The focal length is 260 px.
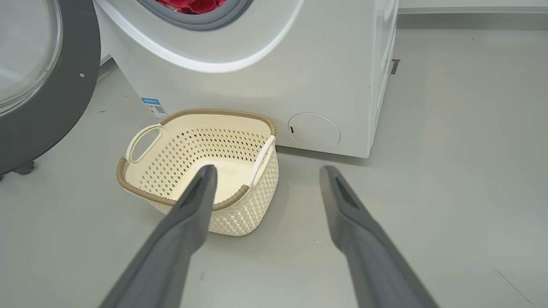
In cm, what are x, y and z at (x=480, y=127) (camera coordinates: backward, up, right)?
(-52.3, 5.0, 39.3)

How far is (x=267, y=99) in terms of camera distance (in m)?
0.48

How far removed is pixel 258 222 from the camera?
18.00 inches

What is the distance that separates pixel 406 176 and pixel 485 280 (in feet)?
0.63

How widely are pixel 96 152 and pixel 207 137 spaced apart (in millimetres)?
430

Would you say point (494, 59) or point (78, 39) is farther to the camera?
point (494, 59)

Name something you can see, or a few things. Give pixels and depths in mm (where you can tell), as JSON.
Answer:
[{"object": "thin scratch", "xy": [509, 279], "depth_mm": 333}, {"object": "darker grey skirting band", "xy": [477, 20]}]

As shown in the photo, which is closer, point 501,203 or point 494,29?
point 501,203

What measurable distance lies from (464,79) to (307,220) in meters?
0.51

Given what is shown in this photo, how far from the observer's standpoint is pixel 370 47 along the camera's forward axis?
0.36m

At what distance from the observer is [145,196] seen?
1.309 feet

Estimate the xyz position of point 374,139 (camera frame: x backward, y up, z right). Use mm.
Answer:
(-558, 29, 204)

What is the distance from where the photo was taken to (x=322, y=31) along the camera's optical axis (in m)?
0.37

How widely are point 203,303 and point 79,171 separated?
57.1cm

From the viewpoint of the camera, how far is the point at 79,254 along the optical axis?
49.4 centimetres

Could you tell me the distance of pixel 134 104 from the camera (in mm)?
915

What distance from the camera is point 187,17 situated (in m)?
0.44

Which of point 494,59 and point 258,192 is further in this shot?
point 494,59
